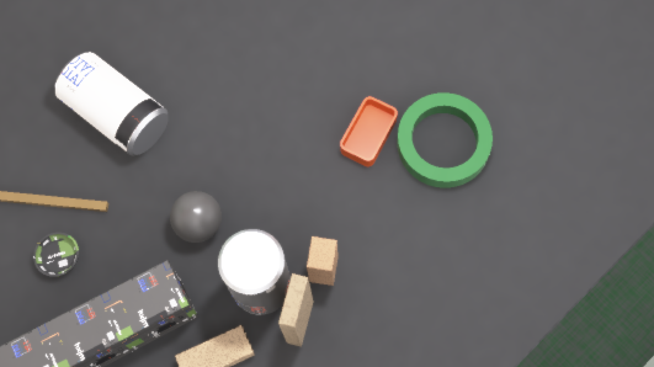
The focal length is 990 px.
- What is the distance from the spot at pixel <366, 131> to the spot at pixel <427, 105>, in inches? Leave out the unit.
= 3.1
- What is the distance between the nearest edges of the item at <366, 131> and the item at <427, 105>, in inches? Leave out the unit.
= 0.3
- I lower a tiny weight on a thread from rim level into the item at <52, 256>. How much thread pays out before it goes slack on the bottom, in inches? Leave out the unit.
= 0.4
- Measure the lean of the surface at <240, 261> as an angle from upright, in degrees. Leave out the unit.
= 90
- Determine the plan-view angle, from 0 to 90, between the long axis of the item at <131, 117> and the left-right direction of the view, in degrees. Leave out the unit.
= 39
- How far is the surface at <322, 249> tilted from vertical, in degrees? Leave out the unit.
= 90
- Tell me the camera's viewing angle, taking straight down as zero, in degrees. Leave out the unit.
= 17
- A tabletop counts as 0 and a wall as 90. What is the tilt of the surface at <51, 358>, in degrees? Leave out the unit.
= 0
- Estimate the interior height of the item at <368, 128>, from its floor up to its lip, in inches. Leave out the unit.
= 0.7
